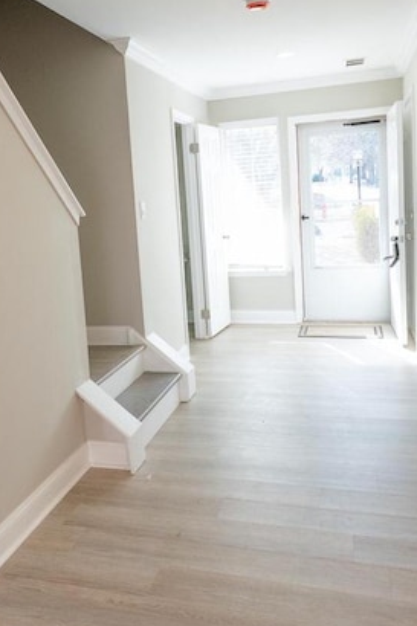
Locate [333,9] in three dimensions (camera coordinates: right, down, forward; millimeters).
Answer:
(722, -1773, 3563)

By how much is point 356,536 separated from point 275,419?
4.23 ft

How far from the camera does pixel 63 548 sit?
8.44ft

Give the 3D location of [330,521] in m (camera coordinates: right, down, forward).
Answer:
(0.49, 0.84, 2.71)

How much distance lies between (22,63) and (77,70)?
37 cm

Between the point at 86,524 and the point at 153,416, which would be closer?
the point at 86,524

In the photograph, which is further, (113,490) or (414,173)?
(414,173)

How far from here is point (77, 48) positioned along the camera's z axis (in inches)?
147

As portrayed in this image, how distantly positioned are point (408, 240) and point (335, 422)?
6.13 feet

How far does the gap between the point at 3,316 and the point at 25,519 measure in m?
0.86

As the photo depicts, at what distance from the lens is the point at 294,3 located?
3.36 metres

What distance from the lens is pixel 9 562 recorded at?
8.16 ft

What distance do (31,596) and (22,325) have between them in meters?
1.02

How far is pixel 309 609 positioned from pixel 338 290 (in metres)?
4.26

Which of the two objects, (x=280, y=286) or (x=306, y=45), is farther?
(x=280, y=286)

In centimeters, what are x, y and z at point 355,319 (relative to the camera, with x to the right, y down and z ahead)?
(138, 3, 620)

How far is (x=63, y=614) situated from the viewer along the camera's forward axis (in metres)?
2.19

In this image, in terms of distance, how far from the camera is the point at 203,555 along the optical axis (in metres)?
2.51

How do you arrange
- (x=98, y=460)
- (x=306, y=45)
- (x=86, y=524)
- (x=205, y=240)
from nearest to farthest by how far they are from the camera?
(x=86, y=524), (x=98, y=460), (x=306, y=45), (x=205, y=240)

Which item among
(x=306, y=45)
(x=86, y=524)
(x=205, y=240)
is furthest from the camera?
(x=205, y=240)

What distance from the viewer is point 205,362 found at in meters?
5.14

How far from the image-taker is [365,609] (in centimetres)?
219

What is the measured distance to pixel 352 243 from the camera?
6.03 m
